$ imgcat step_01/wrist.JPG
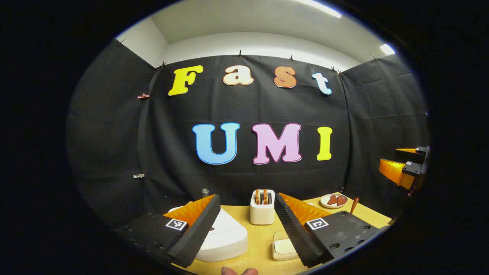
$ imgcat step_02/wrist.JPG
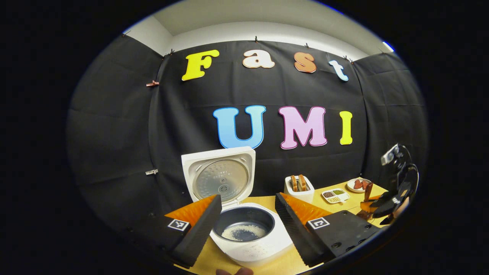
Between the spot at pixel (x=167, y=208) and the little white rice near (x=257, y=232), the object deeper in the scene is the spot at pixel (x=167, y=208).
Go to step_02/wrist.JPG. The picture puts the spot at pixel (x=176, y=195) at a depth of 73.5 centimeters.
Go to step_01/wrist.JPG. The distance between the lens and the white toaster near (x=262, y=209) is 46.9 centimeters.
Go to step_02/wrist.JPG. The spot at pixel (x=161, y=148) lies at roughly 72.5 centimeters from the camera.
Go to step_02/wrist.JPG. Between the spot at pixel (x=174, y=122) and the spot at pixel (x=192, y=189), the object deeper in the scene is the spot at pixel (x=174, y=122).
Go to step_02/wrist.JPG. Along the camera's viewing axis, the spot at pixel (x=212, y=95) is 74.3 centimeters out.
